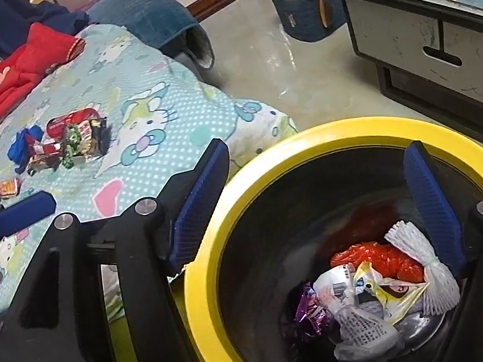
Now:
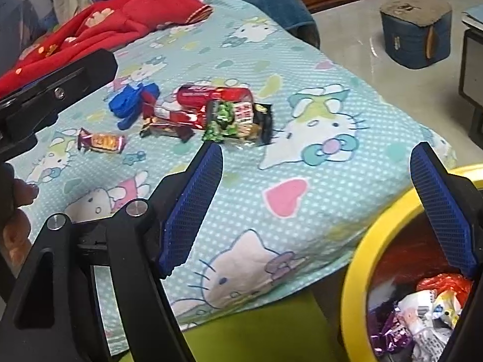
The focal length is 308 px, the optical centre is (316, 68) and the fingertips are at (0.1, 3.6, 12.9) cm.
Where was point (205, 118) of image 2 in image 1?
[63, 144]
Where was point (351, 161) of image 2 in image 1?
[157, 154]
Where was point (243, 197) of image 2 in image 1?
[81, 206]
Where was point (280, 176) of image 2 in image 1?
[104, 180]
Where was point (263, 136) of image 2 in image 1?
[100, 148]
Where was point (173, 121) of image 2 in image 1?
[46, 154]
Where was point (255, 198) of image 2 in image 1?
[88, 204]
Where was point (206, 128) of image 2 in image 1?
[64, 153]
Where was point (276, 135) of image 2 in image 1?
[111, 144]
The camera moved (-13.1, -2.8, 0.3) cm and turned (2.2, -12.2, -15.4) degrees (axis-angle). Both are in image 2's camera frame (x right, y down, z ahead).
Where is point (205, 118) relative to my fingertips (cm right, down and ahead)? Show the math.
Same point in image 1: (63, 144)
Lens distortion: too large to triangulate
Estimated depth ≈ 31.5 cm
Right of the camera ≈ -12.1 cm
Down from the camera ≈ 5.5 cm
Offset = (right, down, depth) - fingertips = (-12.1, 5.5, 31.5) - (0.1, 3.6, 12.9) = (-12.2, 1.9, 18.6) cm
Between the fingers? no
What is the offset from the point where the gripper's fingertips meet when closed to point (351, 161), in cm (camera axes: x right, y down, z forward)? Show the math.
Same point in image 1: (157, 154)
Lens distortion: too large to triangulate
Estimated depth ≈ 25.0 cm
Right of the camera ≈ 2.9 cm
Down from the camera ≈ 7.8 cm
Offset = (right, down, depth) - fingertips = (2.9, 7.8, 25.0) - (0.1, 3.6, 12.9) = (2.8, 4.2, 12.1) cm
Between the fingers? no
